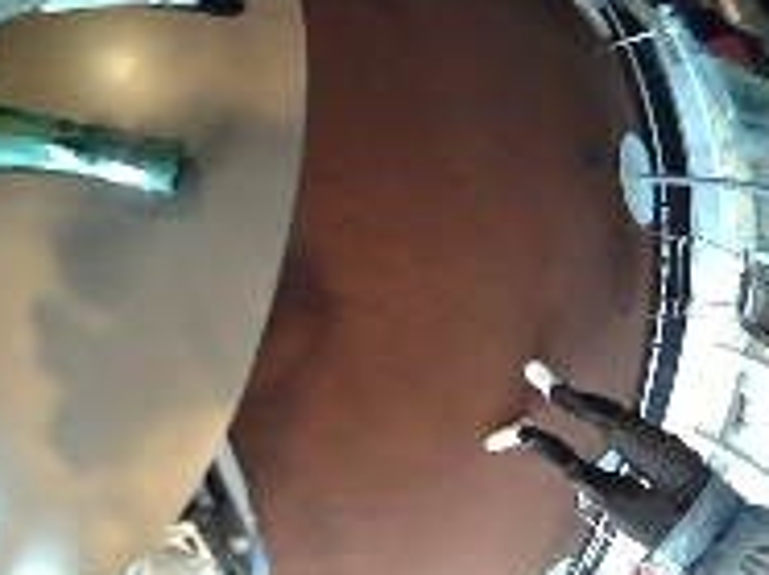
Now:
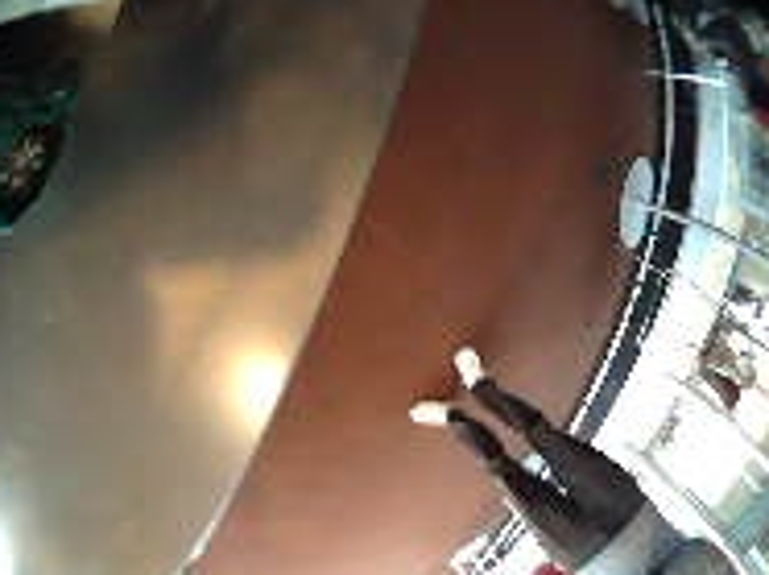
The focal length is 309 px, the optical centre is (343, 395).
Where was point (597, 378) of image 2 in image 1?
[651, 364]
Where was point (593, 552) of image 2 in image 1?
[665, 528]
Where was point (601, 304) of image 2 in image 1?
[635, 288]
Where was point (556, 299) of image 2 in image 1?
[589, 293]
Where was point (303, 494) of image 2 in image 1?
[371, 522]
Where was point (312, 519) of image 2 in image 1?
[382, 549]
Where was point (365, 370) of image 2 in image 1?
[414, 389]
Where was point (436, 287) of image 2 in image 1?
[466, 300]
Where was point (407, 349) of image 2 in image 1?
[450, 364]
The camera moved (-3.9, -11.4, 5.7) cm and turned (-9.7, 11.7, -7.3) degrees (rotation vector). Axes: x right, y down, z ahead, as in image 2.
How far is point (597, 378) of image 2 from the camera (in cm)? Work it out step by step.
In image 1: (651, 364)
Lens distortion: too large to triangulate
Estimated depth: about 211.1 cm
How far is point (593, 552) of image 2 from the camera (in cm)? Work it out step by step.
In image 1: (665, 528)
Lens distortion: too large to triangulate
Estimated depth: about 68.7 cm
